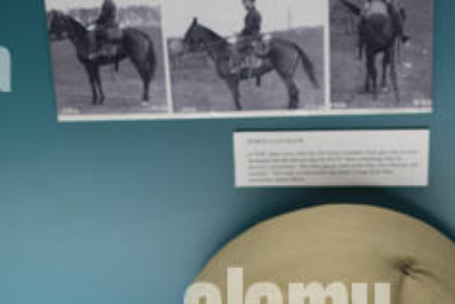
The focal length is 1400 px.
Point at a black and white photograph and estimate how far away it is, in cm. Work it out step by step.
Location: (239, 27)
Edges: (48, 31), (431, 23)
Size in the image = sqrt((431 - 48)^2 + (31 - 23)^2) = 383 px
True size ≈ 30.4 cm
Distance = focal length * true size / size in the image = 1400 * 30.4 / 383 = 111.1 cm
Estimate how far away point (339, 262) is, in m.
1.047
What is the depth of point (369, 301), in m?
1.005
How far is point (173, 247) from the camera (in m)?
1.202
